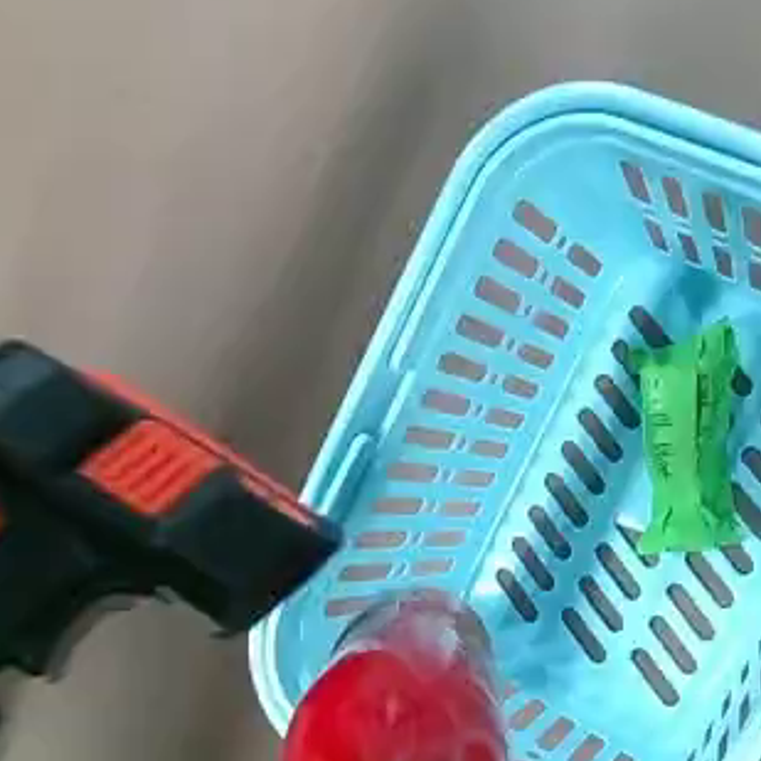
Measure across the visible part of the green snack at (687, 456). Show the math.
Actual size ≈ 11.3 cm
Endpoints: (685, 342), (690, 551)
Size in the image = sqrt((690 - 685)^2 + (551 - 342)^2) = 209 px
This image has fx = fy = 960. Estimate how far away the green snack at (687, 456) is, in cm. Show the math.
Depth = focal length * actual size / size in the image = 960 * 11.3 / 209 = 51.9 cm
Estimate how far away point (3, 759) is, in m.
0.759
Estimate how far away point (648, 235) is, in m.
0.503
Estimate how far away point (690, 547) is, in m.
0.519
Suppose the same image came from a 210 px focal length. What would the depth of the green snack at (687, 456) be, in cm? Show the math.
Depth = focal length * actual size / size in the image = 210 * 11.3 / 209 = 11.4 cm
